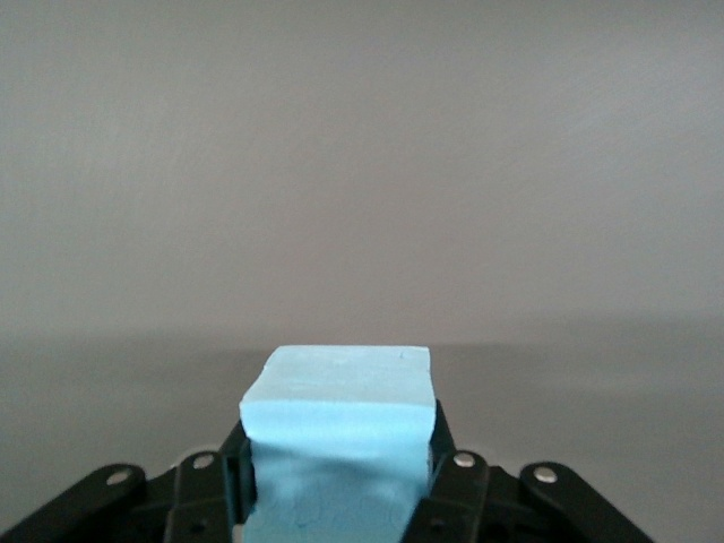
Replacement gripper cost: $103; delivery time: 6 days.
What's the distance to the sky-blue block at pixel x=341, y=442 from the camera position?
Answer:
12.5 cm
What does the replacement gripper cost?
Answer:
The replacement gripper costs $103.
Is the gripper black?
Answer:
Yes, the gripper is black.
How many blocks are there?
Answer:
There is one block.
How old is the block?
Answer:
Can't tell from the photo.
